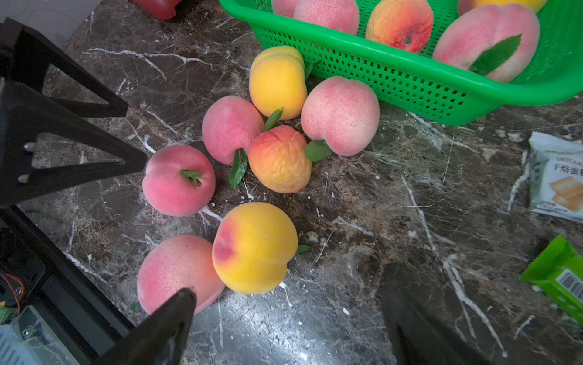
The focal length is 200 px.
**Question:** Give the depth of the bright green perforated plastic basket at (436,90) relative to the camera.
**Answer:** 20 centimetres

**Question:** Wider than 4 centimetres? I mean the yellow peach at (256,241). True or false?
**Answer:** true

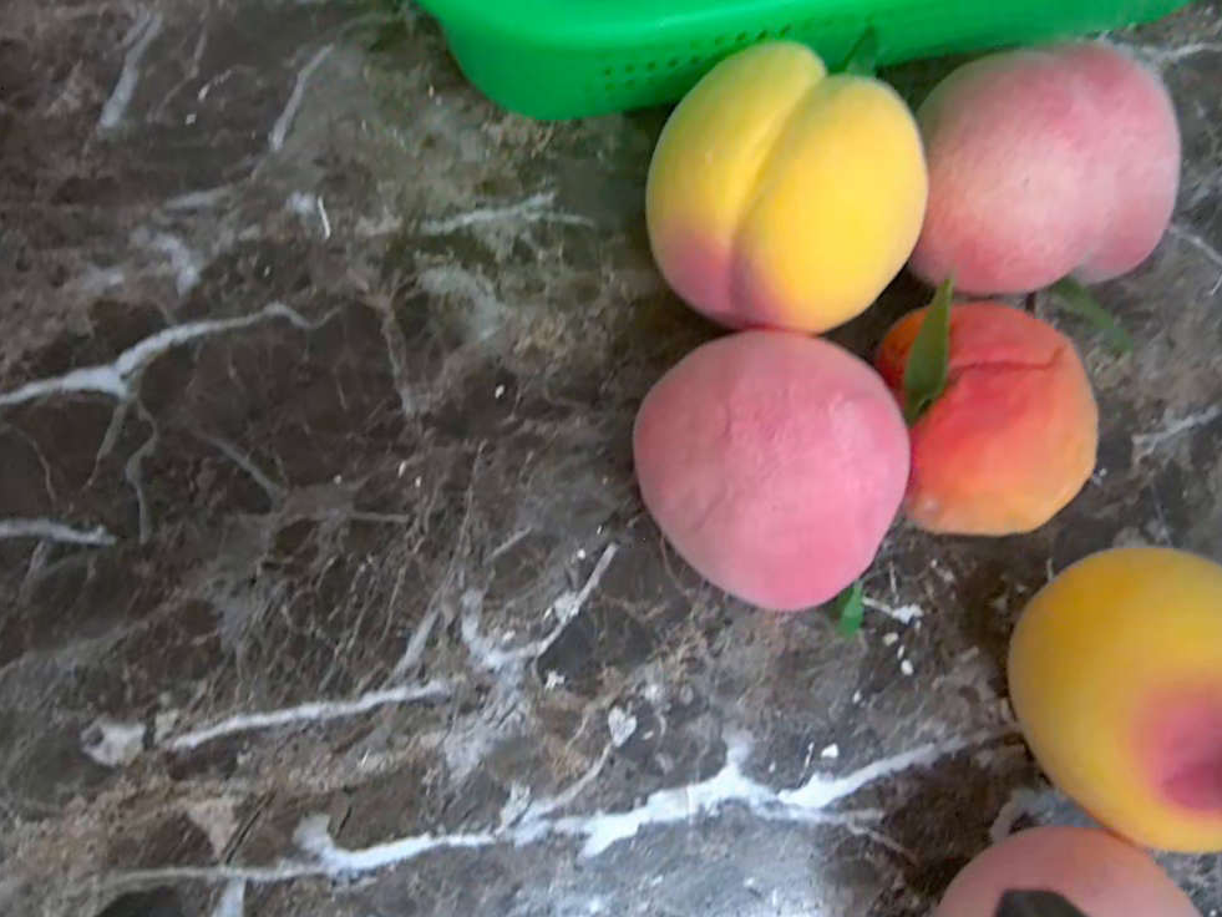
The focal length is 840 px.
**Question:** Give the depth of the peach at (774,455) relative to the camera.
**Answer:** 22 centimetres

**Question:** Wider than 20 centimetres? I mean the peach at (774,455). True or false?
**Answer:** false

